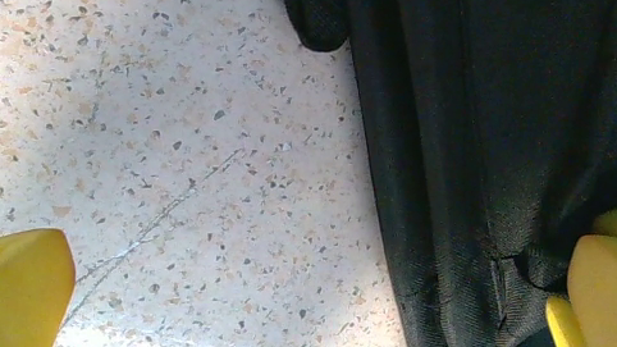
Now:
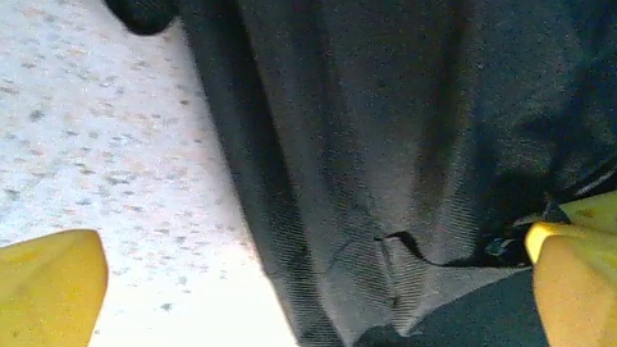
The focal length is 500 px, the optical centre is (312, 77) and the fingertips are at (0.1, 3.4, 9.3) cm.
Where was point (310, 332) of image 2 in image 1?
out of view
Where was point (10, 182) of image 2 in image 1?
[191, 171]
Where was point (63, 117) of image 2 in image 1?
[239, 119]
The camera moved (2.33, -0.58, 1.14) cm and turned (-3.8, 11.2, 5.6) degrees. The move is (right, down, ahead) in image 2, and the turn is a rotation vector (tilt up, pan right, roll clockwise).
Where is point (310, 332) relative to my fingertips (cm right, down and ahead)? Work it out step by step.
Same point in image 1: out of view, so can't triangulate
Depth ≈ 23.3 cm
Right of the camera = (x - centre x) · depth / focal length = (310 - 312) · 23.3 / 500 = -0.1 cm
Down from the camera = (y - centre y) · depth / focal length = (332 - 77) · 23.3 / 500 = 11.9 cm
From the fingertips = (right, down, depth) - fingertips = (-0.1, 11.9, 23.3) - (0.1, 3.4, 9.3) = (-0.2, 8.5, 14.0) cm
Would the fingertips close on that exact spot? no
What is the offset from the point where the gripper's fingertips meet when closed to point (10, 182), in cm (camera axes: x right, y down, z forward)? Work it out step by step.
Same point in image 1: (191, 171)
Lens distortion: small
Without the rotation = (191, 171) rotated by (3.8, -11.2, -5.6) degrees = (92, 159)
Disparity in x = 92 - 10 = 82 px
Pixels from centre = 92 - 312 = -220 px
Depth = (focal length · move right - pixels from centre · move ahead) / disparity = (500 · 2.33 - (-220) · 1.14) / 82 = (1165 - (-250.8)) / 82 = 1415.8 / 82 = 17.3 cm
Right of the camera = (x - centre x) · depth / focal length = (10 - 312) · 17.3 / 500 = -10.4 cm
Down from the camera = (y - centre y) · depth / focal length = (182 - 77) · 17.3 / 500 = 3.6 cm
From the fingertips = (right, down, depth) - fingertips = (-10.4, 3.6, 17.3) - (0.1, 3.4, 9.3) = (-10.5, 0.2, 8.0) cm
Would the fingertips close on that exact spot? no
